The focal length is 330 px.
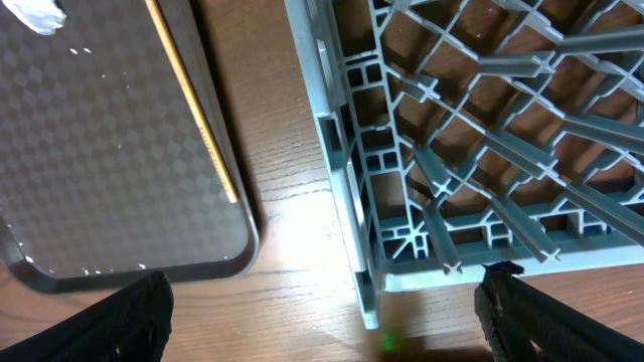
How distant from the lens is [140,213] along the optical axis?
1.057 feet

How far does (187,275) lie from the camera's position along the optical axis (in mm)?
336

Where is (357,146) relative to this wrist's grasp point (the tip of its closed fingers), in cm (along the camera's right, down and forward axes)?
(3.0, -6.0, 15.6)

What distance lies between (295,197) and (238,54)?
12.9 cm

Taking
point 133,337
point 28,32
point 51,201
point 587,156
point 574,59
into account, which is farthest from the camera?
point 51,201

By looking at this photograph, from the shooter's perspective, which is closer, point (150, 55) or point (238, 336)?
point (150, 55)

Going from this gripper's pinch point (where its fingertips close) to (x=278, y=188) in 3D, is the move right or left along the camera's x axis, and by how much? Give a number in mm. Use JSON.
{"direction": "left", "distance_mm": 37}

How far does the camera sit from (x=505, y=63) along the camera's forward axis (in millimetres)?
184

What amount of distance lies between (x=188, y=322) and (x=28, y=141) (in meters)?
0.245

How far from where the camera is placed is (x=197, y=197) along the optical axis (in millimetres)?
307

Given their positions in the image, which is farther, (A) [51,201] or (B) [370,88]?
(A) [51,201]

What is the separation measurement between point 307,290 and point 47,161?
0.937ft

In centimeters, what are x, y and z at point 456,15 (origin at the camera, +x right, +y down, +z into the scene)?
(9.1, -10.9, 21.5)

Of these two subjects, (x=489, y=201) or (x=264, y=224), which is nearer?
(x=489, y=201)

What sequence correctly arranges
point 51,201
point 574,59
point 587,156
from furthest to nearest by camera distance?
1. point 51,201
2. point 587,156
3. point 574,59

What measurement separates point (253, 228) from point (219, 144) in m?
0.084

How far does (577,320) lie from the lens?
2.55 inches

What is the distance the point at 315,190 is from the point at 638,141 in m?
0.213

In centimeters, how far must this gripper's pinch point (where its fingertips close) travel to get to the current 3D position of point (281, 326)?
28.7

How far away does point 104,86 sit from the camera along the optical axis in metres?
0.282

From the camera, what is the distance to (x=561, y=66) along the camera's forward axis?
0.232 meters

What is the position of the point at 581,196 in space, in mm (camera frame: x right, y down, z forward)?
(187, 12, 230)

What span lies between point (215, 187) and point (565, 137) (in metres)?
0.291

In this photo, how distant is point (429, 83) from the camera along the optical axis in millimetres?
168

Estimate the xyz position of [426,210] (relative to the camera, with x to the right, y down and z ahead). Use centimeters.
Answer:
(8.6, 2.5, 26.1)

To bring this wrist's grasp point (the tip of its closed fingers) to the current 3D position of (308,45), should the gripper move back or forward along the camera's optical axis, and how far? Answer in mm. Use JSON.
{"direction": "forward", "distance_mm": 62}

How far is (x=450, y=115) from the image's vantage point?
234 millimetres
